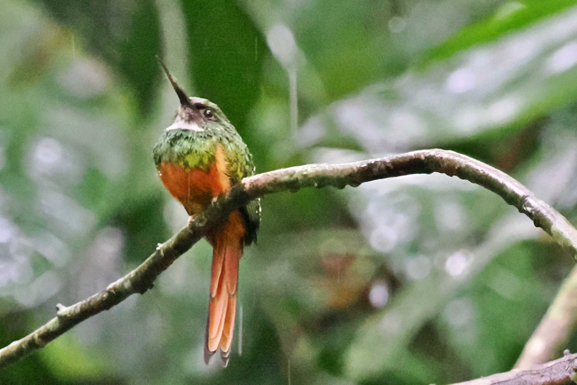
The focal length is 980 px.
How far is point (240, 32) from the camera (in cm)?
76.5
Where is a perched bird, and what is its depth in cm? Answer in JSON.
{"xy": [197, 184], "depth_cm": 57.7}
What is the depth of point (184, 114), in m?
0.61
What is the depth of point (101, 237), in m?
0.79
